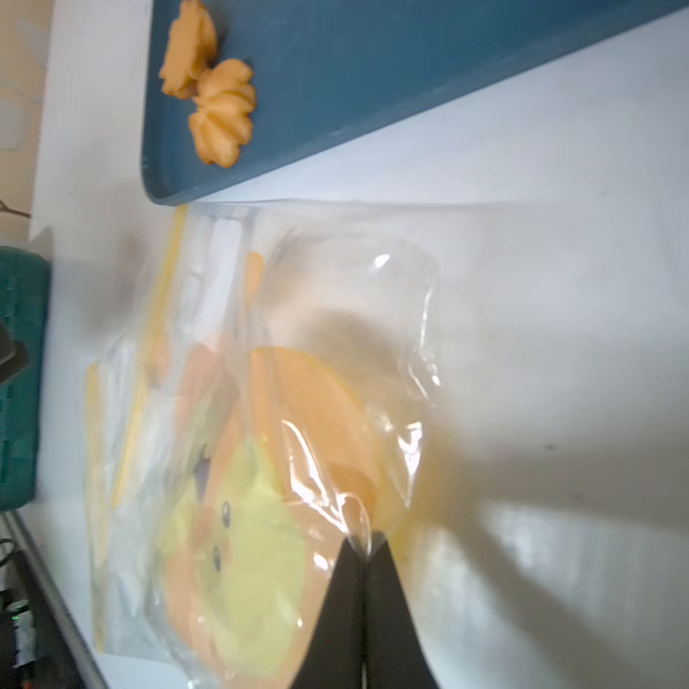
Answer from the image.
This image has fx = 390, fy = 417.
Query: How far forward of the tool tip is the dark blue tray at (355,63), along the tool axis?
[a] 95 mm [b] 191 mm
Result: [a]
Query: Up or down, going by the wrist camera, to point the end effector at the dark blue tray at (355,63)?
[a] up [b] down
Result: [a]
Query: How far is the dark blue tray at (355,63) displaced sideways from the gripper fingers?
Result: 2 mm left
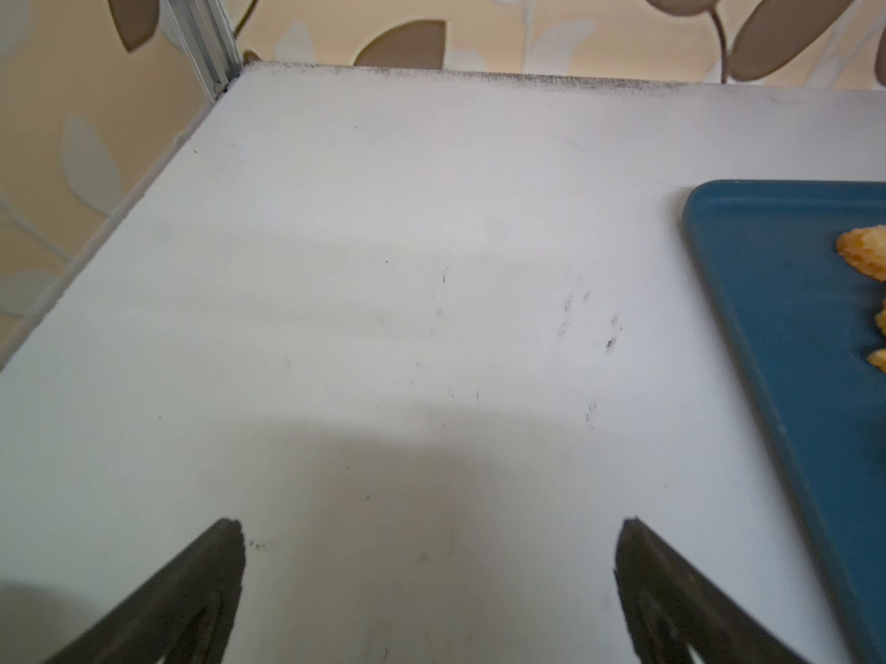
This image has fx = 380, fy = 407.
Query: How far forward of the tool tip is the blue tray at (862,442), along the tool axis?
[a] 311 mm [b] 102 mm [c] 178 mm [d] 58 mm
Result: [d]
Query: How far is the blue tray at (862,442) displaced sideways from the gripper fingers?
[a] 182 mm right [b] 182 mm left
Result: [a]
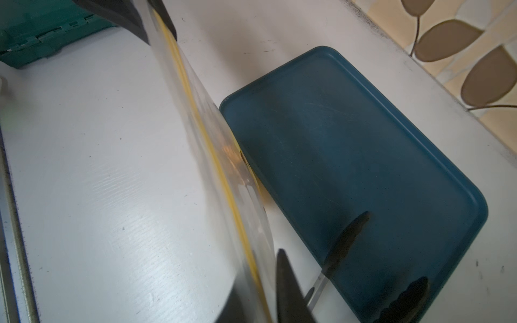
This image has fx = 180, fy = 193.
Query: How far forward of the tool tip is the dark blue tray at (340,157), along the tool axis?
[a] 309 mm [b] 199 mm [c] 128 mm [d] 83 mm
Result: [b]
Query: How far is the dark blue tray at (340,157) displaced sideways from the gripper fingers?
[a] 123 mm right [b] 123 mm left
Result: [a]
